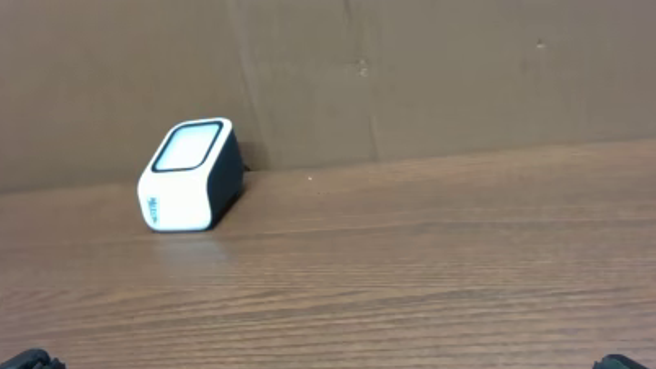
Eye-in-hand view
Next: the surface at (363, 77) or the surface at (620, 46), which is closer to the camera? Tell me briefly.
The surface at (620, 46) is closer to the camera.
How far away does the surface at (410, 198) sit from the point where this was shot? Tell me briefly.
Close to 0.548 m.
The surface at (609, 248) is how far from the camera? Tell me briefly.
Approximately 0.402 m.
